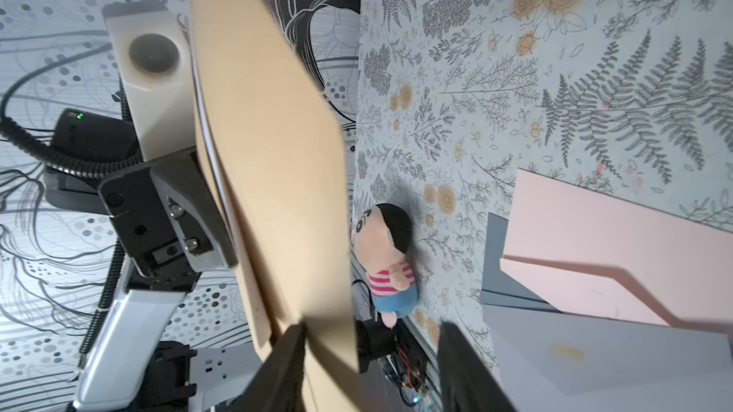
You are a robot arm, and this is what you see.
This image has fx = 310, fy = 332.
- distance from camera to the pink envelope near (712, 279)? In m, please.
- Looks like 0.201m.
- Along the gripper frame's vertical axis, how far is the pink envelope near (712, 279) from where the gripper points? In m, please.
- The TCP, moving up or down in the gripper's frame to center on the pink envelope near (712, 279), needs to go 0.065m down.
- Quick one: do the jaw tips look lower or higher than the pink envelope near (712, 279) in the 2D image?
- In the 2D image, the jaw tips appear lower than the pink envelope near (712, 279).
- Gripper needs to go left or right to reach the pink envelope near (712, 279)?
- The pink envelope near (712, 279)? right.
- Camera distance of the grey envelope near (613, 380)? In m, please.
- It's 0.241m away.
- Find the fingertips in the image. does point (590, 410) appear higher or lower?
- Point (590, 410) is lower in the image.
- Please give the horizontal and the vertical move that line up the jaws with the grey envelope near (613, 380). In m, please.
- 0.185m to the right and 0.160m down in the gripper's own frame.
